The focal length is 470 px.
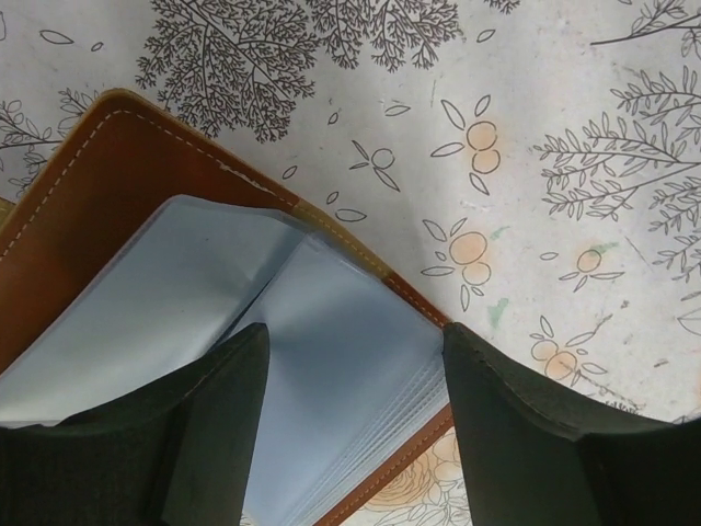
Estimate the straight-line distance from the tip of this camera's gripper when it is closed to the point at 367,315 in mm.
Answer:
8

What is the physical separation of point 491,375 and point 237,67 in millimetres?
110

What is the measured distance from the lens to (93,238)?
108 mm

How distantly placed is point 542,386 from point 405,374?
0.07m

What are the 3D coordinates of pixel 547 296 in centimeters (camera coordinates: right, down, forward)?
(7.0, 1.2, 16.4)

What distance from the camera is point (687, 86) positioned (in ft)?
0.46

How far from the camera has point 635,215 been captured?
15.4 centimetres

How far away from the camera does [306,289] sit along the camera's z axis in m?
0.14

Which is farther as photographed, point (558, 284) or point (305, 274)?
point (558, 284)

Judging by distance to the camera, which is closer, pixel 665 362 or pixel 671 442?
pixel 671 442

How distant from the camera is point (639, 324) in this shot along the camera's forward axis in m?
0.17

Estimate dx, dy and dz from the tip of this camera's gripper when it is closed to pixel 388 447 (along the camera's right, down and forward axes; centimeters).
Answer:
(1.1, 4.4, 1.4)

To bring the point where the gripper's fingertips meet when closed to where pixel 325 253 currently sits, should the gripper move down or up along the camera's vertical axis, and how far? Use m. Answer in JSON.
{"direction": "up", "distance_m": 0.023}

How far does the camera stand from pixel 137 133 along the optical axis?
0.322 ft

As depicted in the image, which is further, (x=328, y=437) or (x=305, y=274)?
(x=328, y=437)

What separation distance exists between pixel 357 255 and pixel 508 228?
0.169 feet

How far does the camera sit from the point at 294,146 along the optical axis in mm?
147

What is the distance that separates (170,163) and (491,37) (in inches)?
3.83

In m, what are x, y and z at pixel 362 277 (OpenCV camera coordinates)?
(0.003, 0.004, 0.140)

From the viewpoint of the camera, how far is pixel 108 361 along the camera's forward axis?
0.12 meters

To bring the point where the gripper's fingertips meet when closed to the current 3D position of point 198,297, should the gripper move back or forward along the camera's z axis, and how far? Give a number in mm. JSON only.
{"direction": "back", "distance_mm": 22}

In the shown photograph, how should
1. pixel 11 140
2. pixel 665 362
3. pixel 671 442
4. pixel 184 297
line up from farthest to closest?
1. pixel 665 362
2. pixel 11 140
3. pixel 184 297
4. pixel 671 442

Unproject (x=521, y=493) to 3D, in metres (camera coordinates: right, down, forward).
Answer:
(0.028, 0.037, 0.074)

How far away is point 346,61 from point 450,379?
0.317 feet

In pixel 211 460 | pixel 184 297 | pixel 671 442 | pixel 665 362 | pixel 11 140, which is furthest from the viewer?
pixel 665 362

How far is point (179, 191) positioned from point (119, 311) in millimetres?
34

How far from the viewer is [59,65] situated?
5.46 inches
